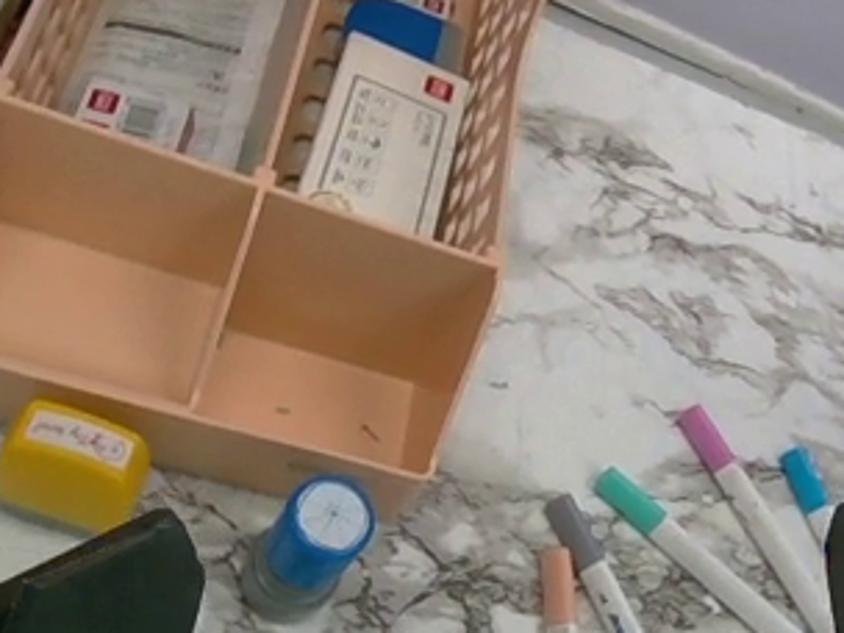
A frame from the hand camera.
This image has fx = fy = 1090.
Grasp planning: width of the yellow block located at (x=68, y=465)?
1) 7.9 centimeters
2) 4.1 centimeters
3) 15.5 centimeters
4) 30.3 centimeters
2)
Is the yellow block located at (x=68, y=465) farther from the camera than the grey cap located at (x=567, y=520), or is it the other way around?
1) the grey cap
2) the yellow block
1)
